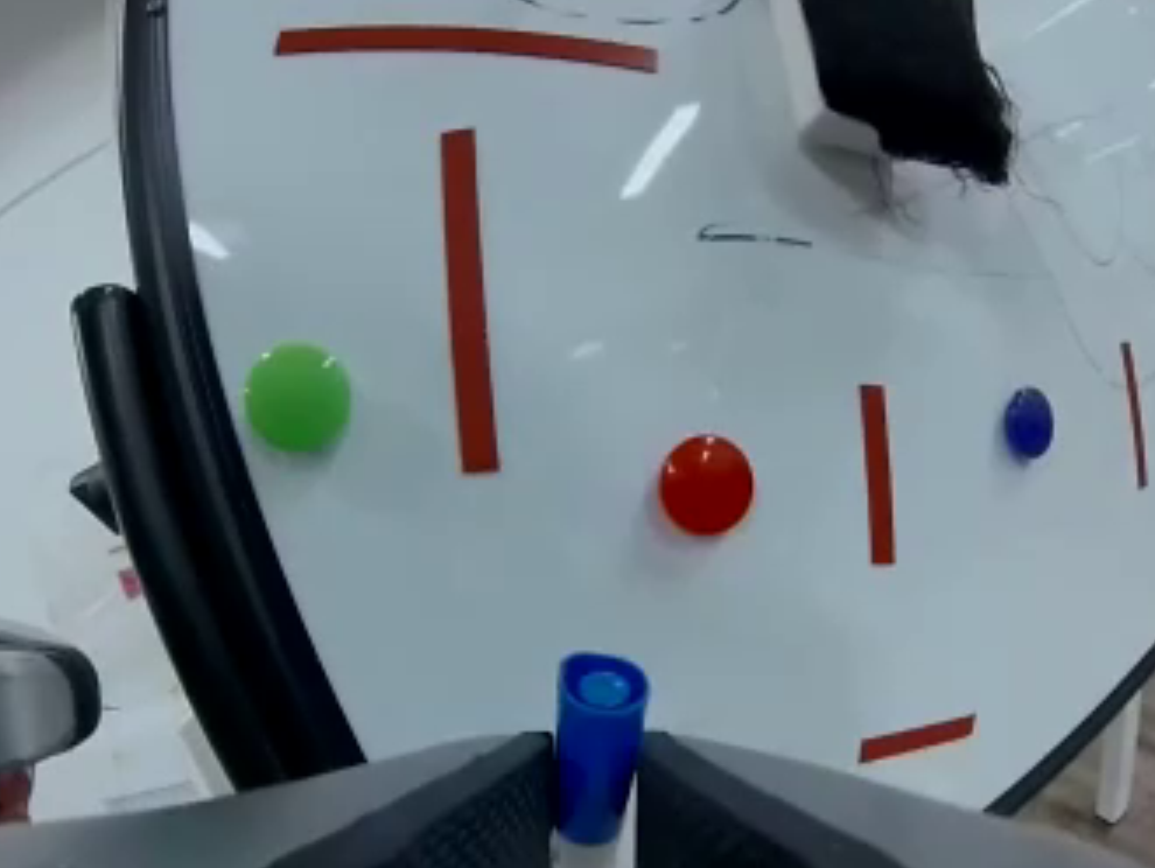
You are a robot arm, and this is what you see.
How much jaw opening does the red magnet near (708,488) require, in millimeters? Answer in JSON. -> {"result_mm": 31}
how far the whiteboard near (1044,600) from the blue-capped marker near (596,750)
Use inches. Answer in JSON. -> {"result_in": 9.0}
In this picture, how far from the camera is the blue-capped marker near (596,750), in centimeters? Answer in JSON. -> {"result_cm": 10.0}
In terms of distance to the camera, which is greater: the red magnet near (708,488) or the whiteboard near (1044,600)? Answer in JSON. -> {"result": "whiteboard"}
